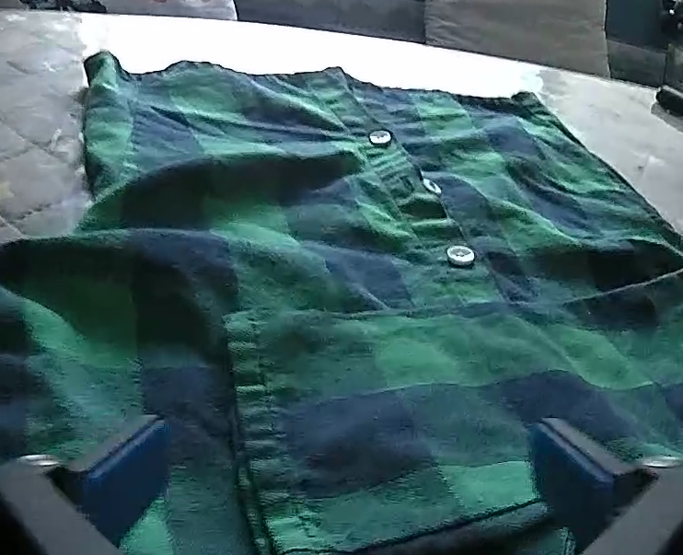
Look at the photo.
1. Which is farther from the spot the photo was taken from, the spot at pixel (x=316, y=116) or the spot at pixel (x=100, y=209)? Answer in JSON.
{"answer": "spot at pixel (x=316, y=116)"}
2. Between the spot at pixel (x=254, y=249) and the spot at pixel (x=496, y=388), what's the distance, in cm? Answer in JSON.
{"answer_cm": 11.1}
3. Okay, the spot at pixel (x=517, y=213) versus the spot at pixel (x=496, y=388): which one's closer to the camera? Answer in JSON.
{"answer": "spot at pixel (x=496, y=388)"}
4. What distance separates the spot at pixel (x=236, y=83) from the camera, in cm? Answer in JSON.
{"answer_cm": 44.0}
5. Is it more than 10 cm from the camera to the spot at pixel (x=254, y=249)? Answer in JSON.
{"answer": true}
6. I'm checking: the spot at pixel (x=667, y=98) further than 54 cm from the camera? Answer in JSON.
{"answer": true}
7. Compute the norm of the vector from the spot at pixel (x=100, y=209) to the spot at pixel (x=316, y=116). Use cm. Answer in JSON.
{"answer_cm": 19.1}
